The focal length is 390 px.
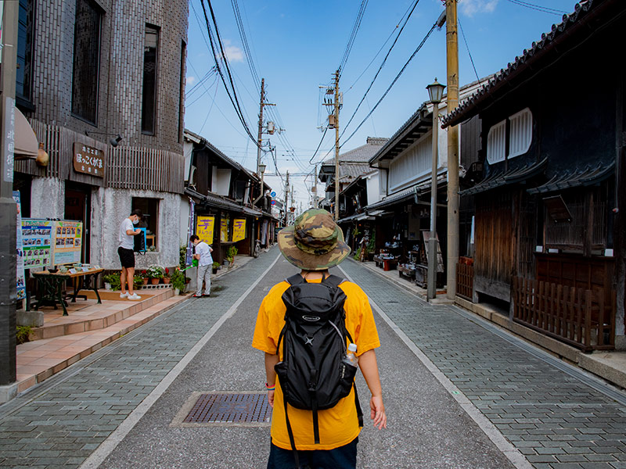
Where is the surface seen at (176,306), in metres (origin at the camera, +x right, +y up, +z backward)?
(-3.70, -1.94, -10.52)

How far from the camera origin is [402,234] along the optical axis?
802 inches

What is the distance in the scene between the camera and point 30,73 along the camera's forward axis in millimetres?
8602

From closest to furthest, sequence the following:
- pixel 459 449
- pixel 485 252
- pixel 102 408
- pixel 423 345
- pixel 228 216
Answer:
pixel 459 449 → pixel 102 408 → pixel 423 345 → pixel 485 252 → pixel 228 216

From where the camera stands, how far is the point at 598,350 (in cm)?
570

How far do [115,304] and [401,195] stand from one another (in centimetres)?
1102

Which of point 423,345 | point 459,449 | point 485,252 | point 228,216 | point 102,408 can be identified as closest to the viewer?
point 459,449

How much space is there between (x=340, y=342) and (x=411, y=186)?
18508 mm

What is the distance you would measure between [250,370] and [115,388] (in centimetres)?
173

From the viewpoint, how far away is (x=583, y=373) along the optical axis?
18.0ft

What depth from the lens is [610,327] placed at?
18.7ft

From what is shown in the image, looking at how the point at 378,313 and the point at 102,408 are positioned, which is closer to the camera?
the point at 102,408

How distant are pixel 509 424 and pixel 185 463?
3.17m

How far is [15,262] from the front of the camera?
4586 millimetres

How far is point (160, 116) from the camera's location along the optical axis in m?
12.1

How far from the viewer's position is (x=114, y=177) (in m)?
11.4

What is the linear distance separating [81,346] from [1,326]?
1.92 m

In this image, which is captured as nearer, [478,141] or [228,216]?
[478,141]

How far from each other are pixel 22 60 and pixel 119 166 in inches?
137

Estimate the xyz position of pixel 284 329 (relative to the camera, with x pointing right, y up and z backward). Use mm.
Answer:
(-149, -497, -2029)

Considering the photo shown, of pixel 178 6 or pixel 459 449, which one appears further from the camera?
pixel 178 6

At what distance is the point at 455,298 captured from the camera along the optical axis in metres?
11.0

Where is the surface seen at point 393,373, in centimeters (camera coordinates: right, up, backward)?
(114, -196, -548)
